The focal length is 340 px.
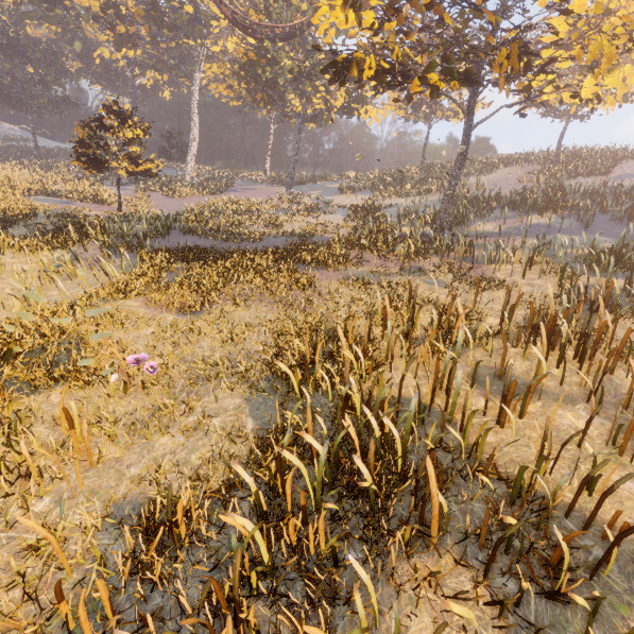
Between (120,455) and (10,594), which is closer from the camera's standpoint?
(10,594)

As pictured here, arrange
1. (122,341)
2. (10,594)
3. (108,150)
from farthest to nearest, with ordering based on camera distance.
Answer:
(108,150), (122,341), (10,594)

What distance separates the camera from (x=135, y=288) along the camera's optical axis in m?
11.2

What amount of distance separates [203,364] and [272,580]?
16.7 ft

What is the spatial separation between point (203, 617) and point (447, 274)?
1220 centimetres

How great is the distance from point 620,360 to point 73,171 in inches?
2495

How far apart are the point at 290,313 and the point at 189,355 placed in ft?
9.71

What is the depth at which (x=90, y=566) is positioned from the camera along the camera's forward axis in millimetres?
3878

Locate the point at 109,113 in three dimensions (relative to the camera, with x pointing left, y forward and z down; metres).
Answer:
(14.61, 23.59, -14.35)

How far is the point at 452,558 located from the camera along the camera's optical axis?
3.91 m

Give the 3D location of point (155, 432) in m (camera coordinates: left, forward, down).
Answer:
(2.94, 6.08, 2.10)

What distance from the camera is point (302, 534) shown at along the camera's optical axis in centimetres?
424

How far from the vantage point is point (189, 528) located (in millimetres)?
4421

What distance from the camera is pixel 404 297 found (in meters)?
11.0

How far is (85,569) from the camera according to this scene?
12.9ft

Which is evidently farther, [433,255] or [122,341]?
[433,255]

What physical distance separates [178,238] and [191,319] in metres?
9.84

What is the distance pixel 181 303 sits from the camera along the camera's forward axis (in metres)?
11.5

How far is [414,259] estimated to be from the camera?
1471cm

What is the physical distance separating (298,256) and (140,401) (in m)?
9.82

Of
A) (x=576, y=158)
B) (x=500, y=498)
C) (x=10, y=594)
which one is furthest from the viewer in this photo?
(x=576, y=158)

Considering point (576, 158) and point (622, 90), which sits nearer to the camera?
point (622, 90)

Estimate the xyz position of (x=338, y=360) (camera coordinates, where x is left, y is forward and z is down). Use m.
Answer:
(-0.43, 7.12, 0.91)
